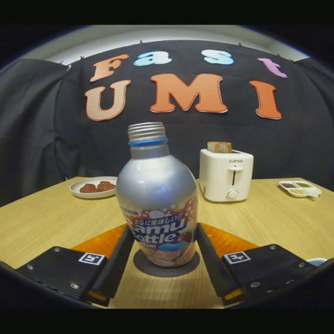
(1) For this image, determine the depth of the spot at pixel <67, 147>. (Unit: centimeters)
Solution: 97.8 cm
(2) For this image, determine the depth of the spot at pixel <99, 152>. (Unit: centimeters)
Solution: 94.9 cm
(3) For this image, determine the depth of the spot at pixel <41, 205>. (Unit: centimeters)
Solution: 38.7 cm
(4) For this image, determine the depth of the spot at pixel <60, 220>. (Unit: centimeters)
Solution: 31.7 cm
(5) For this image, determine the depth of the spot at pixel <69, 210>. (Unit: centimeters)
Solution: 37.9 cm
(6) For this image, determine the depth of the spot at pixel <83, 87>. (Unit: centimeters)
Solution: 86.5 cm
